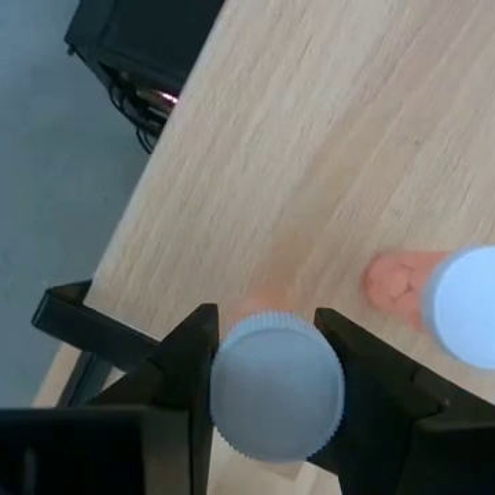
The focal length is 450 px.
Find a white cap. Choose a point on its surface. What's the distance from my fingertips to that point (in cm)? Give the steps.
Where the fingertips would meet: pixel (273, 330), depth ≈ 11.0 cm
White cap: pixel (275, 373), depth ≈ 8.2 cm
Forward = object depth - fingertip depth = 8.2 - 11.0 = -2.8 cm
Right of the fingertips ≈ -0.2 cm
Down from the fingertips ≈ 0.3 cm
Straight-line distance = sqrt(forward^2 + right^2 + down^2) = sqrt((-2.8)^2 + (-0.2)^2 + 0.3^2) = 2.8 cm
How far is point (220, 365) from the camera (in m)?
0.081
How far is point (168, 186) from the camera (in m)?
0.157
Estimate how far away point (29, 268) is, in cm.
102.7
